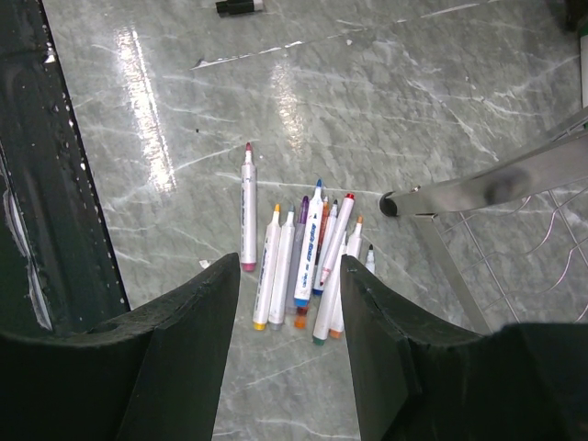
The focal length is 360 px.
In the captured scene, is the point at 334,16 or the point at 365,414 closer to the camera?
the point at 365,414

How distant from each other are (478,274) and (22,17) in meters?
0.470

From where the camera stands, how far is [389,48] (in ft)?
1.120

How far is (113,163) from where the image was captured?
31.4 cm

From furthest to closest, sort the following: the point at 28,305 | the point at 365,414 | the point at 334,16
the point at 334,16 > the point at 28,305 > the point at 365,414

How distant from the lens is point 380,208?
338 millimetres

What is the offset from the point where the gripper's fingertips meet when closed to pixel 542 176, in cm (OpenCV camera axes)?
(12.2, -3.9, 2.4)

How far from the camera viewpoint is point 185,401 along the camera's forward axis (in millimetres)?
84

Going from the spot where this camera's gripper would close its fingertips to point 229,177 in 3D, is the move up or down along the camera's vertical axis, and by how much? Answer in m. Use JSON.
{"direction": "up", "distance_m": 0.055}

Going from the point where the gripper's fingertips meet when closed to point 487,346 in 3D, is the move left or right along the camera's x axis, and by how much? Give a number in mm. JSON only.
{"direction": "right", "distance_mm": 25}

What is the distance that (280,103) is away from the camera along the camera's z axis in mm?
330

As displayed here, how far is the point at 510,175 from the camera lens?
18.3cm

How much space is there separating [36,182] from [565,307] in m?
0.509

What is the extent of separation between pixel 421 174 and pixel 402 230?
56 mm

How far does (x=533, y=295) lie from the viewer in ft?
1.167

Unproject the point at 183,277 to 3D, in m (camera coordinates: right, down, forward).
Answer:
(-0.104, 0.052, 0.320)

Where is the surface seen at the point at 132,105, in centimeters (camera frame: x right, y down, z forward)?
(-14.8, -10.0, 31.6)

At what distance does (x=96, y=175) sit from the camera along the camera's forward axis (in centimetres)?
31.3

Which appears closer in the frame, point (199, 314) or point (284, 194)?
point (199, 314)

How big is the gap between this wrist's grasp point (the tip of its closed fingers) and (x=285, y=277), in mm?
173

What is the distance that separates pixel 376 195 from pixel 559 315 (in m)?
0.225

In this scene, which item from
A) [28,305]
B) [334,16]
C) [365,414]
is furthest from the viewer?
[334,16]

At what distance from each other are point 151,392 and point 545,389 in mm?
63

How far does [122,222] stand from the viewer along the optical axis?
31.5 centimetres

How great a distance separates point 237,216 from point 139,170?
9.5cm

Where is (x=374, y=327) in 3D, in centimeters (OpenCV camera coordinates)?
(1.6, 2.4, 8.0)
